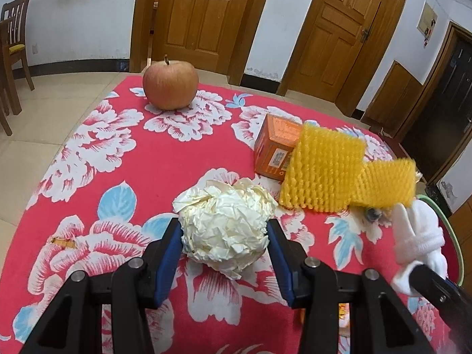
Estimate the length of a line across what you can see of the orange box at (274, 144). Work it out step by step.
Real size ≈ 6.5 cm
Opposite edges: (263, 176), (285, 118)
Size in the image = sqrt((285 - 263)^2 + (176 - 118)^2) = 62 px
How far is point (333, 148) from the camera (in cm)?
16.4
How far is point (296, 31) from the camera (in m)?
1.355
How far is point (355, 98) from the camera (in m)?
1.868
